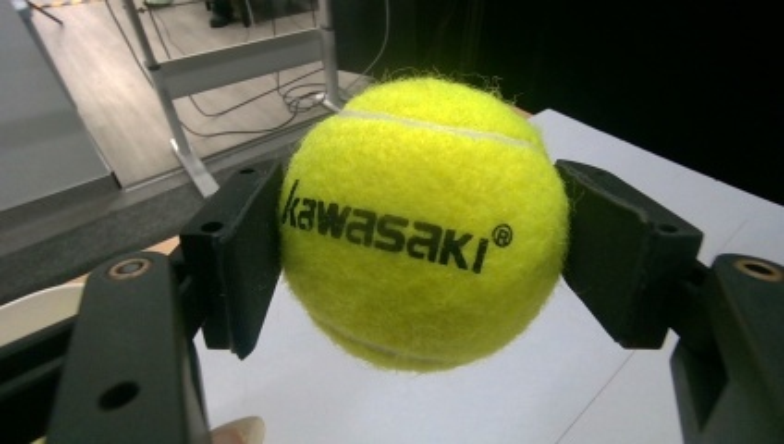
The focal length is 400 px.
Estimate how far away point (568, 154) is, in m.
0.554
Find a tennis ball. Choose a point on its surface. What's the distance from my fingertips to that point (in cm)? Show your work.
Where the fingertips would meet: at (409, 204), depth: about 10.8 cm
Tennis ball: at (422, 213), depth: about 8.4 cm
Forward = object depth - fingertip depth = 8.4 - 10.8 = -2.4 cm
Right of the fingertips: about 0.2 cm
Down from the fingertips: about 0.3 cm
Distance = sqrt(forward^2 + right^2 + down^2) = sqrt((-2.4)^2 + 0.2^2 + 0.3^2) = 2.4 cm
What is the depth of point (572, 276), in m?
0.102
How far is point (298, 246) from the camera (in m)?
0.095
